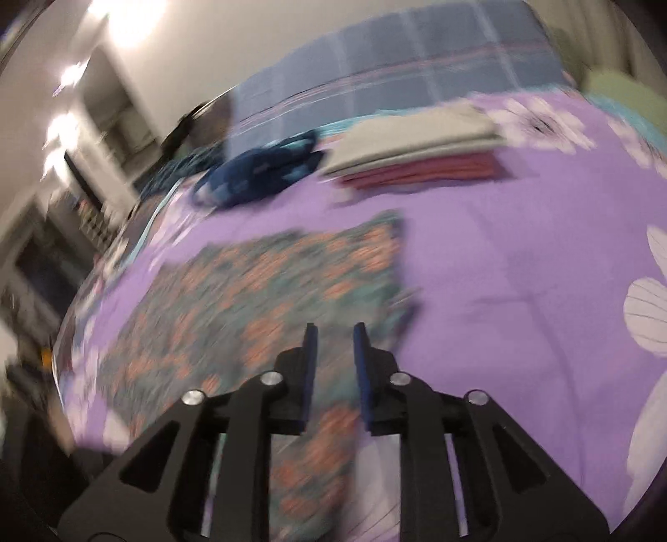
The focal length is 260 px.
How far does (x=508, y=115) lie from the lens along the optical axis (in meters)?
0.375

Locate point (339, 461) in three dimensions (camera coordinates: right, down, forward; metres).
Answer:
(0.003, 0.114, 0.117)

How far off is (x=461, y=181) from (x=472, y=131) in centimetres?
5.8

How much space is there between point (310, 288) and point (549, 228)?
213 millimetres

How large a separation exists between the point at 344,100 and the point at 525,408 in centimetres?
98.0

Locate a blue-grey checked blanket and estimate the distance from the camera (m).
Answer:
(417, 63), 0.678 m

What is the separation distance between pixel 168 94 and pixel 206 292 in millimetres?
1863

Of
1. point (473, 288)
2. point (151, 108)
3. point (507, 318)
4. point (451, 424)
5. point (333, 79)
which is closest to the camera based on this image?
point (451, 424)

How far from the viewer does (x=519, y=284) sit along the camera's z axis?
13.7 cm

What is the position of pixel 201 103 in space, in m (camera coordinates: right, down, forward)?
(-0.808, -0.984, 1.189)

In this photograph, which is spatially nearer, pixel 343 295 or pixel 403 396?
pixel 403 396

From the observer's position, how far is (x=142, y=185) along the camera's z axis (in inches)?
97.97

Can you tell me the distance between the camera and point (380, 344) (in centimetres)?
15.5

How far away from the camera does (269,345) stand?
20.4 centimetres

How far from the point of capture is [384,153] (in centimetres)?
26.6

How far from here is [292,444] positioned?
135 mm

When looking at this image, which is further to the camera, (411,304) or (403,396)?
(411,304)

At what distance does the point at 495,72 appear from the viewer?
22.19 inches
